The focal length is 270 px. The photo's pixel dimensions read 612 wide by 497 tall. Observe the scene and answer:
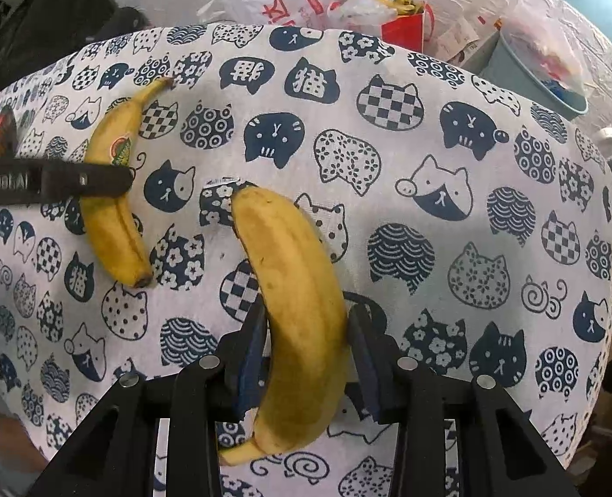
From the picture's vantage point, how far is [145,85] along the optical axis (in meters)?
0.168

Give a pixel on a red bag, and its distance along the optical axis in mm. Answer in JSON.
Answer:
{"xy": [404, 25], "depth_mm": 333}

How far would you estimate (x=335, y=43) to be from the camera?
14.5 centimetres

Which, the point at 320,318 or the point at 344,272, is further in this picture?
the point at 344,272

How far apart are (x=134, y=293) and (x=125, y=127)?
0.372 ft

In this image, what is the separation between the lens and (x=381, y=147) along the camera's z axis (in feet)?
0.490

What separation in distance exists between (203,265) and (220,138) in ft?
0.266

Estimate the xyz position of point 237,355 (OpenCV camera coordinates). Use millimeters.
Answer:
(-23, 35, 82)

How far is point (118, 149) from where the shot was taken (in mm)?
140

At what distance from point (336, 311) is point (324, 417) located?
5.1 centimetres

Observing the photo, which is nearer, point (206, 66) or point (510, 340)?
point (510, 340)

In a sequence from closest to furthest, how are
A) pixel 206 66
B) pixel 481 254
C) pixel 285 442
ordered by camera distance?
pixel 285 442 < pixel 481 254 < pixel 206 66

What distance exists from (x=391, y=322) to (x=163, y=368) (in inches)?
5.23

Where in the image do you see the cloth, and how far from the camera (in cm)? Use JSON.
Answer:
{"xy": [448, 223], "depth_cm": 14.1}

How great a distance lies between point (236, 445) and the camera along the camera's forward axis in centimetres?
11.9

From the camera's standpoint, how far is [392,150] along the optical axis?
14.8 cm

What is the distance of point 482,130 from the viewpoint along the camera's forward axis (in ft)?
0.429

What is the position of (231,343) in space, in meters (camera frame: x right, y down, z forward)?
(-0.026, 0.033, 0.090)

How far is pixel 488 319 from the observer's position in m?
0.126

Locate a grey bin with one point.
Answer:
[528,77]
